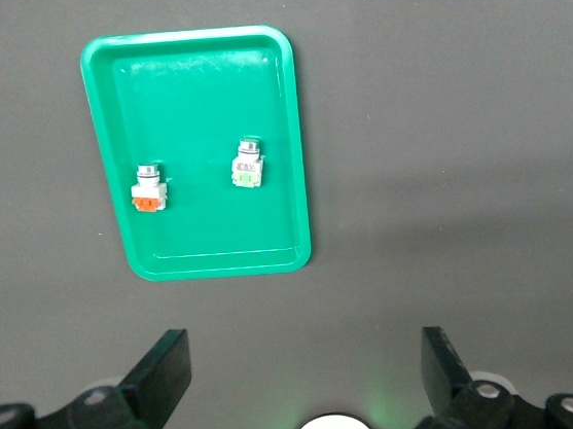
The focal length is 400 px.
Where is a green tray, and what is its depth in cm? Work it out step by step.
Pixel: (175, 97)
Opposite edges: (184, 30), (206, 276)
Size in pixels = √((206 − 184)² + (276 − 30)²) = 247 px
True size ≈ 33.6 cm
Distance = focal length × true size / size in pixels = 400 × 33.6 / 247 = 54.4 cm
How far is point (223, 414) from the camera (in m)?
0.690
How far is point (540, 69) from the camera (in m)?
0.528
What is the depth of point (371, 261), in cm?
60.8
